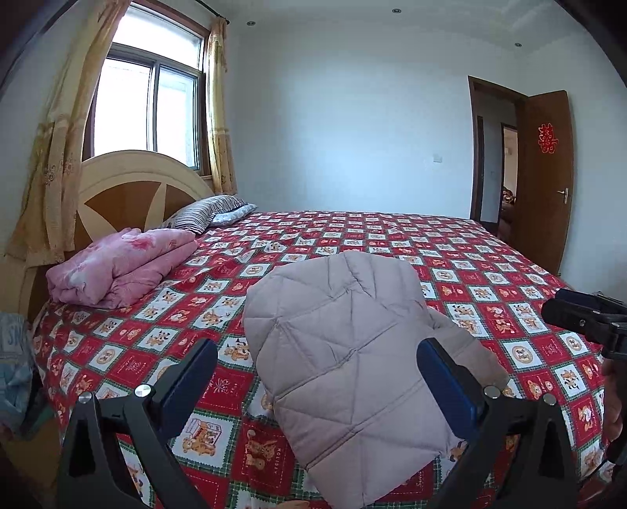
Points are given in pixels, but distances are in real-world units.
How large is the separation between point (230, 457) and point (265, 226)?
45.77 inches

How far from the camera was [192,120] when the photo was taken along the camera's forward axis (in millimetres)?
1557

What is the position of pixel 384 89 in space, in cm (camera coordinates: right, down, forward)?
(67.5, -177.9, 182.2)

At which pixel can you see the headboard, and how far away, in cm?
(129, 184), 95.8 cm

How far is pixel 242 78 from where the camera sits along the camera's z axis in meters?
1.91

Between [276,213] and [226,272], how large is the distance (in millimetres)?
950

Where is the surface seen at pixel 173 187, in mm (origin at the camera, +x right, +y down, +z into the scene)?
(-933, -538, 1319)

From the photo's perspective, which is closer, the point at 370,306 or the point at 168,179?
the point at 370,306

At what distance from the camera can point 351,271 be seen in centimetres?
34.4

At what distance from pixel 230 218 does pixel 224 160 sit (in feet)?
2.65

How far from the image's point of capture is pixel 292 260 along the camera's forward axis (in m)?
0.78

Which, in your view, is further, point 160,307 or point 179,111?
point 179,111

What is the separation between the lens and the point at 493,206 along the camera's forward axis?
11.194ft

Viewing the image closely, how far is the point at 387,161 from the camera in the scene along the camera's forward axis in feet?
7.00

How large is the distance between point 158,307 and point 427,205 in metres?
2.43

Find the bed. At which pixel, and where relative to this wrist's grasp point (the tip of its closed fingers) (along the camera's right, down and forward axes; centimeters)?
(510, 274), offset (65.5, -1.7, 49.1)

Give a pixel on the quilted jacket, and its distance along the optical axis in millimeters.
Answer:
(345, 352), 246 millimeters

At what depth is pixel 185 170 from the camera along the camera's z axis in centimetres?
140.5

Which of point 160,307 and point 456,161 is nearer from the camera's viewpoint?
point 160,307

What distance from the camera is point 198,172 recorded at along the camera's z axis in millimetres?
1761
